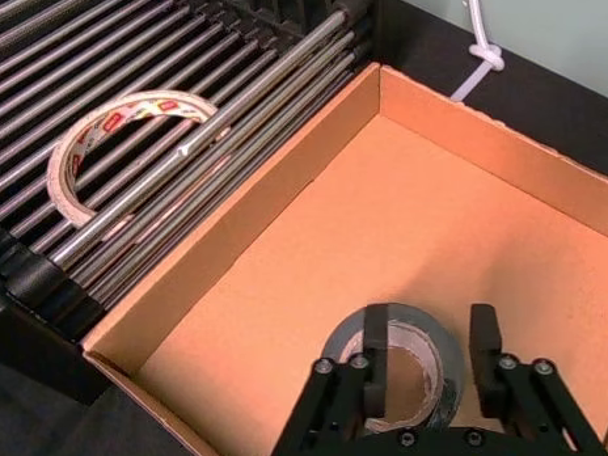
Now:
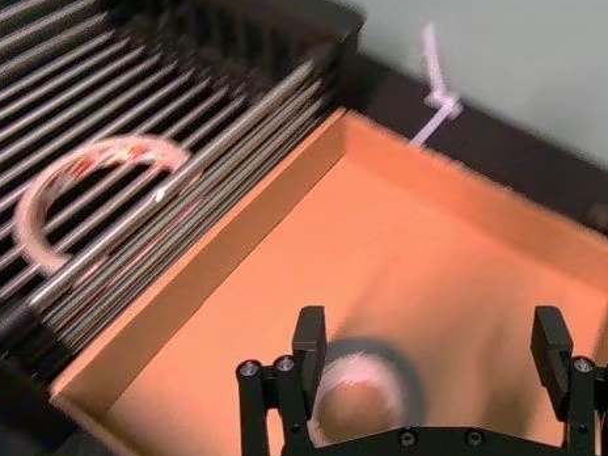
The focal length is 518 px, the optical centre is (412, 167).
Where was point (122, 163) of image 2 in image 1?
[152, 118]
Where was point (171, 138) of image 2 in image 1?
[200, 92]
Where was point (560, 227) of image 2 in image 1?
out of view
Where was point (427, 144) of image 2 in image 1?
[467, 102]
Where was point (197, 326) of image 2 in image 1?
[228, 286]
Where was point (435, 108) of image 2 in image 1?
[477, 61]
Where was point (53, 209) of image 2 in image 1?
[86, 162]
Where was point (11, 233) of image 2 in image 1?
[45, 187]
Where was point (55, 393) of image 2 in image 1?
[85, 351]
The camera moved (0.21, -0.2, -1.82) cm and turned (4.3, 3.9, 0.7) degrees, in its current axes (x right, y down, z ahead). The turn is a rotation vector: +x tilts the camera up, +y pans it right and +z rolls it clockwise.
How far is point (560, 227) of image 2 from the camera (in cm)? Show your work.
Match in image 1: out of view, so can't triangulate
Depth ≈ 28.0 cm
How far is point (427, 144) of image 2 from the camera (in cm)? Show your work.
Match in image 1: (467, 102)
Lens distortion: small
Corrected for the turn = (467, 102) rotated by (-4.3, -3.9, -0.7) degrees = (431, 141)
Disparity in x = 431 - 427 = 4 px, too small to triangulate
Depth ≈ 36.0 cm
